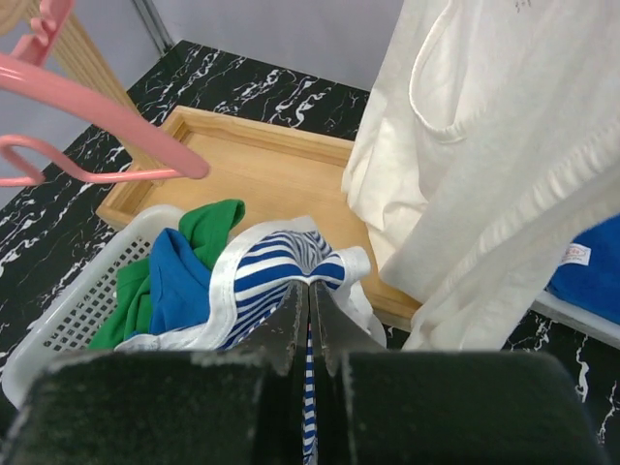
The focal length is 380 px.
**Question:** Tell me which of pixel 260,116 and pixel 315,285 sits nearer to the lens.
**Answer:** Pixel 315,285.

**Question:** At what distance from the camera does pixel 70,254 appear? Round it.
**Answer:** 60 centimeters.

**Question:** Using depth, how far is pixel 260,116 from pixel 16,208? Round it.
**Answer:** 46 centimeters.

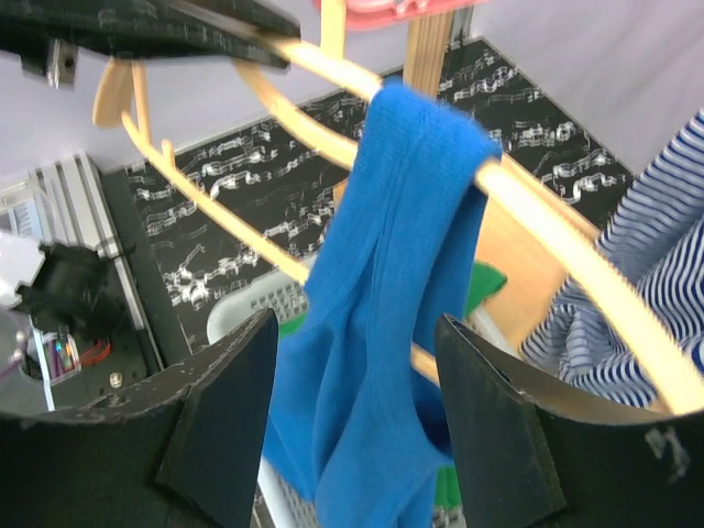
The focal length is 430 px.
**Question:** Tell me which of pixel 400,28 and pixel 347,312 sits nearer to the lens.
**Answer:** Pixel 347,312.

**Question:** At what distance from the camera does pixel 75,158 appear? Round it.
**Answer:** 69 centimeters.

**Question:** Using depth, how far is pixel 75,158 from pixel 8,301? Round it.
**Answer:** 37 centimeters.

